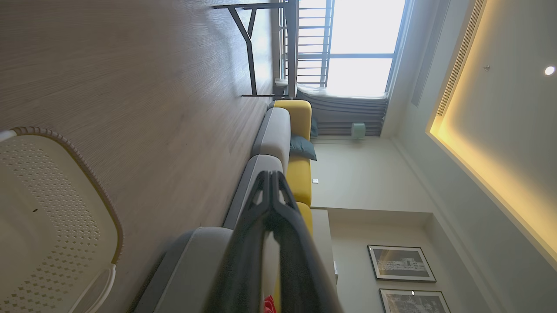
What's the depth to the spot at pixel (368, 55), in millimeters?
The z-distance from the camera to the spot at pixel (368, 55) is 3363 mm.
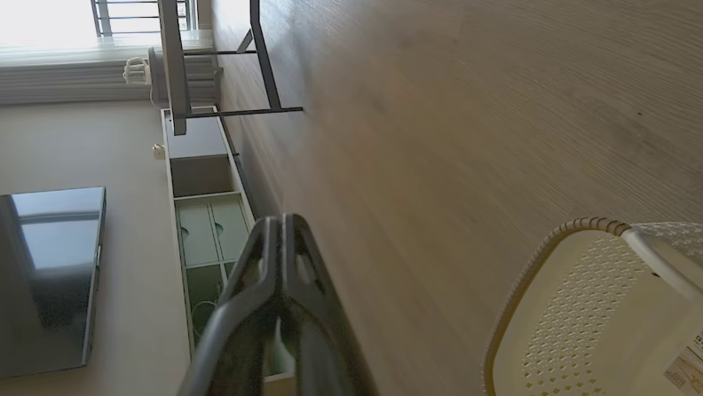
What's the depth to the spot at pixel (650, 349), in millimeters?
The z-distance from the camera to the spot at pixel (650, 349) is 502 mm.
